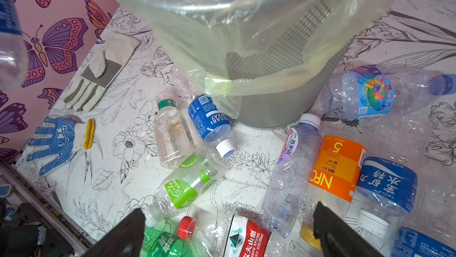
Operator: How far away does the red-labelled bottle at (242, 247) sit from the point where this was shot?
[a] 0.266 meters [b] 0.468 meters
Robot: a
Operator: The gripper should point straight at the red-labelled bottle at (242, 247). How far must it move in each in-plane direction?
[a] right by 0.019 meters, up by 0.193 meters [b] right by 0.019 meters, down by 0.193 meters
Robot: b
